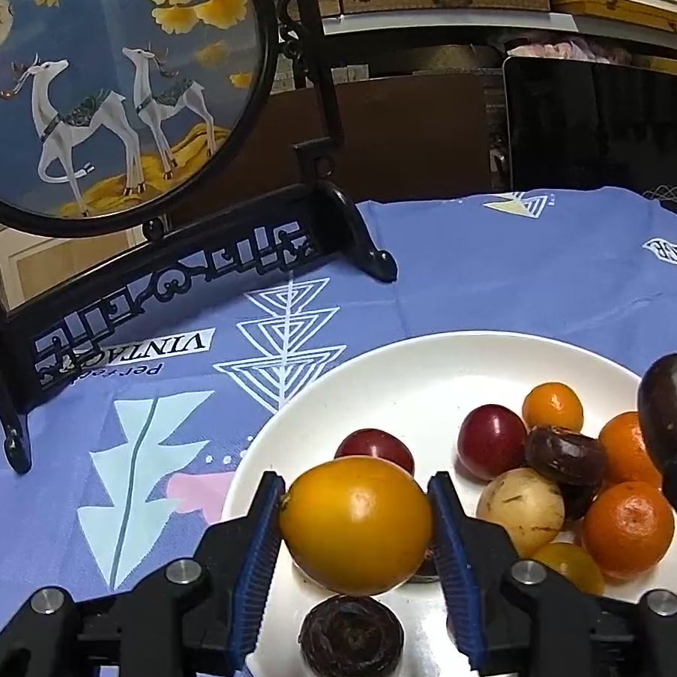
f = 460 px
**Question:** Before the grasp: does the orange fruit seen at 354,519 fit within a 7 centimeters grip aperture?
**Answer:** yes

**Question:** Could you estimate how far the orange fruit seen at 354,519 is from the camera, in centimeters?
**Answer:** 9.9

